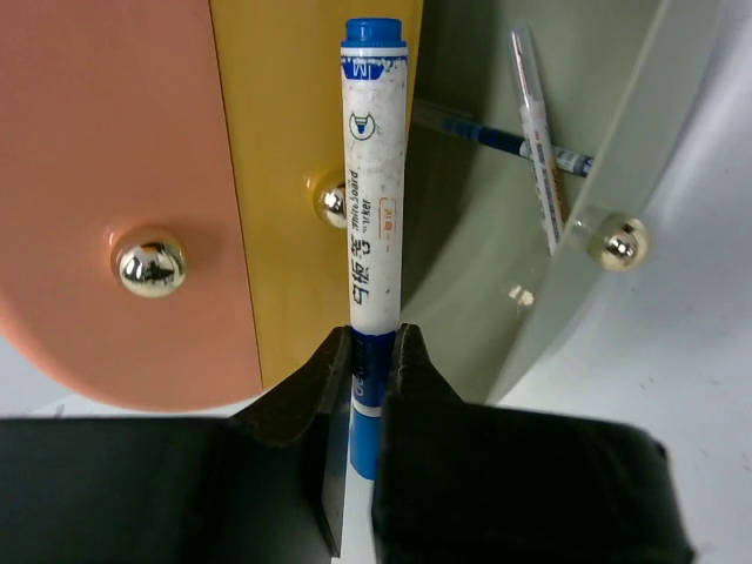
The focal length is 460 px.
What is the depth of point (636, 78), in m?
0.12
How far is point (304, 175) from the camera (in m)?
0.17
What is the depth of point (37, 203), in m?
0.12
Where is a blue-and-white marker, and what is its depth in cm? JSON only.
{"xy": [374, 49], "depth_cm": 9.4}
